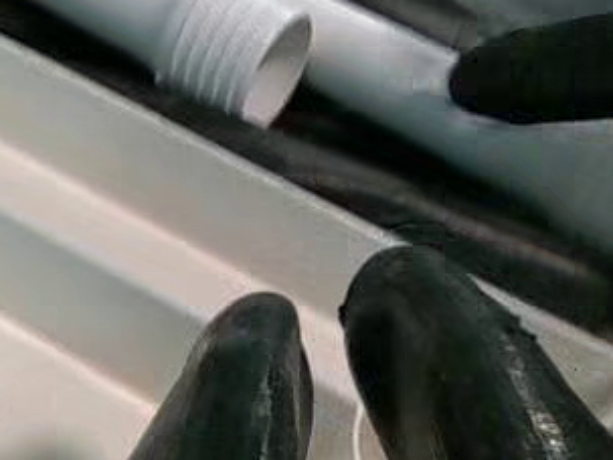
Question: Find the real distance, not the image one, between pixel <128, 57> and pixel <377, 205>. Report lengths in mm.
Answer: 89

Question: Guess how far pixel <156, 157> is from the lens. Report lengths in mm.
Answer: 196

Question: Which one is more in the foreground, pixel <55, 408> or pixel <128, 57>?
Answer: pixel <55, 408>

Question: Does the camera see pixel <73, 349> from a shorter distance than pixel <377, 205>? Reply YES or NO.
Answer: YES.

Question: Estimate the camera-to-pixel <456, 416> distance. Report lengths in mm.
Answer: 70

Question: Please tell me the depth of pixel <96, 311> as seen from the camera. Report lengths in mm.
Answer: 181

